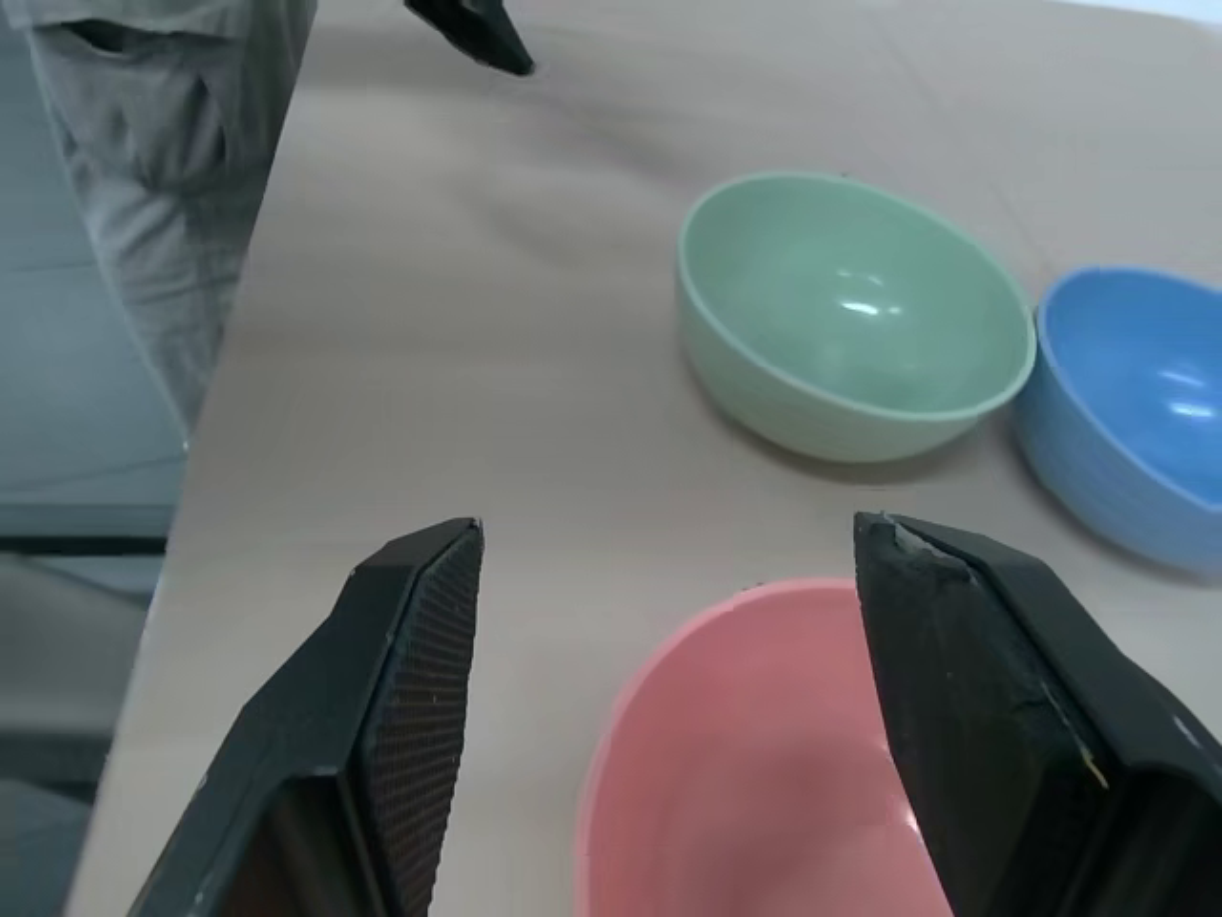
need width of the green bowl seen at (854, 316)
12.8 cm or so.
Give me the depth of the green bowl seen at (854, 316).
The green bowl seen at (854, 316) sits about 32.6 cm away.
